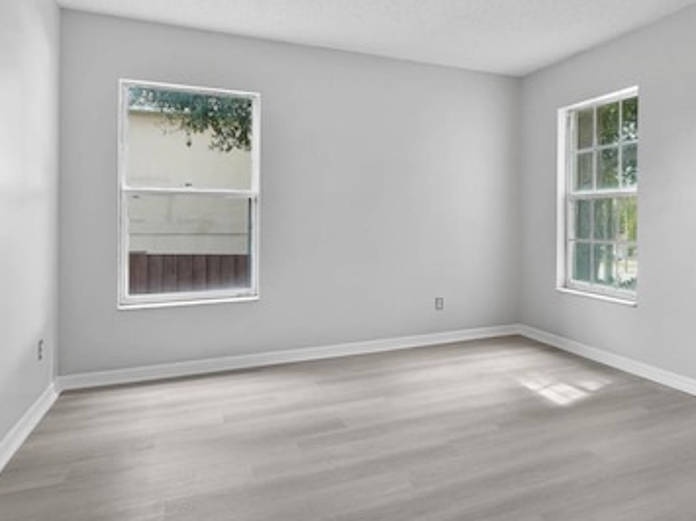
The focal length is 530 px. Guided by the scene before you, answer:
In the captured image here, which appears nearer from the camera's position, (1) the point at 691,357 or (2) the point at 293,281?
(1) the point at 691,357

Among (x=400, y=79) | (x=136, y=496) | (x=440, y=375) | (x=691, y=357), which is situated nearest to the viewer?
(x=136, y=496)

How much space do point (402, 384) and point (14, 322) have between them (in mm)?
2225

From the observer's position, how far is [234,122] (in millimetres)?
4414

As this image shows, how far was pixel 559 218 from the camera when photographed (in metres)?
4.56

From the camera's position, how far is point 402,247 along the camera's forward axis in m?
4.81

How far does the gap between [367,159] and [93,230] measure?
6.87 feet

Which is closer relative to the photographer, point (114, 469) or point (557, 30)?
point (114, 469)

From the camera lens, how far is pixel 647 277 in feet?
11.5

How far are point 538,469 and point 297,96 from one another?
11.0 feet

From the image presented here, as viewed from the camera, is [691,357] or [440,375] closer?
[691,357]

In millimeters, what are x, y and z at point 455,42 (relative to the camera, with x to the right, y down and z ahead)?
(894, -1793, 4095)

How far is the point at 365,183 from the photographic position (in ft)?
15.3

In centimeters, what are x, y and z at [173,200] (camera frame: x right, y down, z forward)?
(-126, -47, 434)

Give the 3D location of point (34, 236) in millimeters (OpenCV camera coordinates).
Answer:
(-1721, -161, 3449)

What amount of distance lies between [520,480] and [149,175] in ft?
11.1

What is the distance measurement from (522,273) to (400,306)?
52.7 inches

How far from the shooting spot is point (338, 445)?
287 cm

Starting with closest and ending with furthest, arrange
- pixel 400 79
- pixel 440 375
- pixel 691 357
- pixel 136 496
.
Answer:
pixel 136 496
pixel 691 357
pixel 440 375
pixel 400 79

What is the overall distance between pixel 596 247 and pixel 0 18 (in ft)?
13.6

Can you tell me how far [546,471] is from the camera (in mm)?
2375

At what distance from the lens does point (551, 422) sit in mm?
2917

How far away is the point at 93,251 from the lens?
13.7ft
